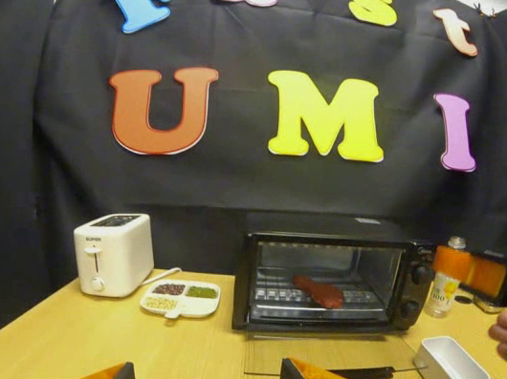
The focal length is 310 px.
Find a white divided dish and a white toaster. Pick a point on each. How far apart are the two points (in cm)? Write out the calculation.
White divided dish: at (159, 303), depth ≈ 54.8 cm
White toaster: at (112, 238), depth ≈ 54.0 cm
Difference across the image ≈ 16.1 cm
Depth difference = 54.8 - 54.0 = 0.8 cm
Total distance = √(difference across the image² + depth difference²) = √(16.1² + 0.8²) = 16.1 cm
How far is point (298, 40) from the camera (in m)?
0.695
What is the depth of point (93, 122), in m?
0.747
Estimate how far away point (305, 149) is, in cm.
75.8
